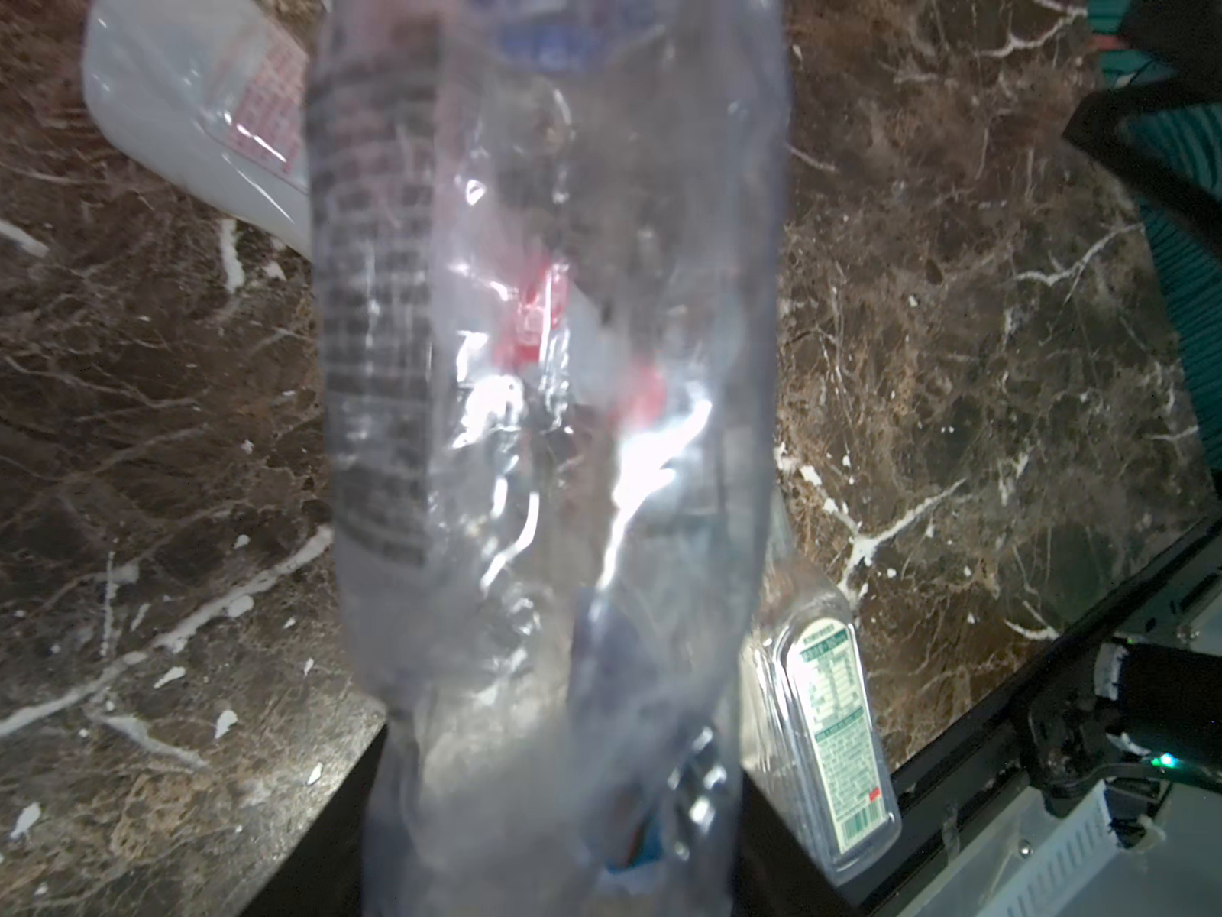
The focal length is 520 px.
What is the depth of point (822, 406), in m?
0.285
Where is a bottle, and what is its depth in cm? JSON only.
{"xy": [812, 743], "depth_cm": 18.7}
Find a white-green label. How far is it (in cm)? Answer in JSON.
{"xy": [822, 663], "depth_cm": 19.2}
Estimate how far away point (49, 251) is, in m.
0.168
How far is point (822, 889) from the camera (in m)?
0.059
